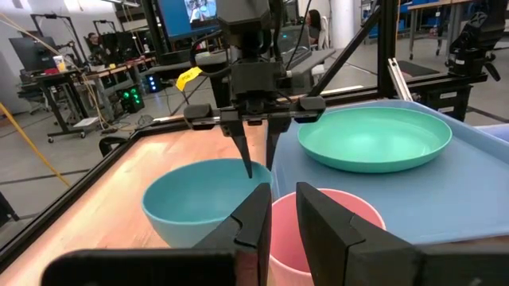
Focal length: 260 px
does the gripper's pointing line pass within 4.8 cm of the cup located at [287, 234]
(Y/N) N
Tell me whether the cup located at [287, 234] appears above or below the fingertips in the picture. below
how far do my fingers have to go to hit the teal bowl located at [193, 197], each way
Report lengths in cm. left by 10.0, down by 13.7, forward by 22.0
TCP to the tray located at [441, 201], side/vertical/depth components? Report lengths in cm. right by 22.0, down by 11.8, forward by 18.0
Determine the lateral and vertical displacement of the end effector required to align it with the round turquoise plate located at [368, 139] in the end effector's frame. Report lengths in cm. right by 20.9, down by 10.4
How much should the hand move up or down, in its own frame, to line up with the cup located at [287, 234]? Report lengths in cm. down by 8.9
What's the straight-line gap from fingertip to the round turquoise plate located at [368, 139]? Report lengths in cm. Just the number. 44.9
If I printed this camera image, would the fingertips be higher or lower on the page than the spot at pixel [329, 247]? higher
